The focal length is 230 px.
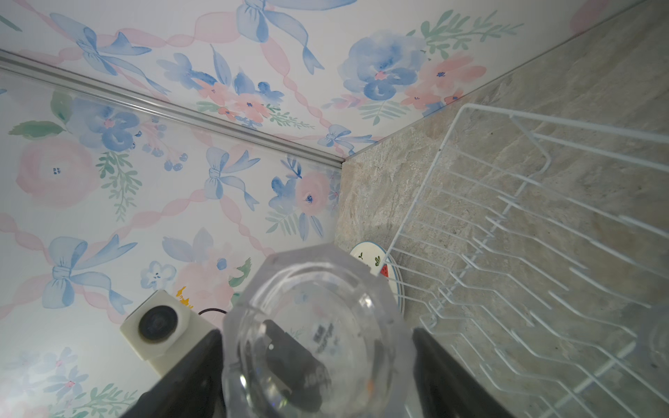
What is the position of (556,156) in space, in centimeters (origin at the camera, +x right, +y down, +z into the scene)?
(29.5, -6.1, 28.7)

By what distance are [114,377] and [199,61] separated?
67.5 centimetres

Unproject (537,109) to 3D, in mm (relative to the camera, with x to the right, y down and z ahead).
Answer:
(296, -125, 313)

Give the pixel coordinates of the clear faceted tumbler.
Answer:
[311, 290]

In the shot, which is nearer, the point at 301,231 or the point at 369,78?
the point at 369,78

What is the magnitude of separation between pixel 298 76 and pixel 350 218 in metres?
0.386

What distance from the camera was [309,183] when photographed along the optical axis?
2.635 ft

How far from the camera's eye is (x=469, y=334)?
0.343m

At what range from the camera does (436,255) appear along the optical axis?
0.415 meters

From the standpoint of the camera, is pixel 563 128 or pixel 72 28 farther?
pixel 72 28

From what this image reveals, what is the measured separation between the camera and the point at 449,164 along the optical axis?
1.381 feet

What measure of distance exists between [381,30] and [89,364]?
83.8 centimetres

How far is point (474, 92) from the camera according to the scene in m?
0.403

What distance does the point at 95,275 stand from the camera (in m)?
0.532

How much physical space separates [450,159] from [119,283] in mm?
756

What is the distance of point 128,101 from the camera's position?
58.9 centimetres

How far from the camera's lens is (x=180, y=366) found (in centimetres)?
7.4
